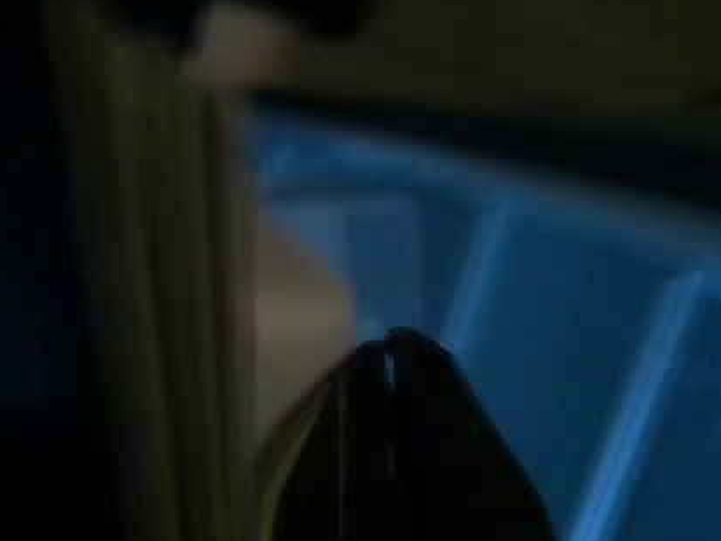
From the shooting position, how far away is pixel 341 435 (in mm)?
81

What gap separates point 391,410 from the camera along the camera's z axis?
87 mm

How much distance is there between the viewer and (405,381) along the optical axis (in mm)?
90

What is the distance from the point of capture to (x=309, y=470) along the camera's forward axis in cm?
7.8

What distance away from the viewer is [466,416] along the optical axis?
0.085m

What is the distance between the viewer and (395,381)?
0.301ft

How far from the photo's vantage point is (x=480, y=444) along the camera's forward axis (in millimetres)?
81

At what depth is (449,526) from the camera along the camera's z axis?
0.072m

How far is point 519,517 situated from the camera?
0.074 metres
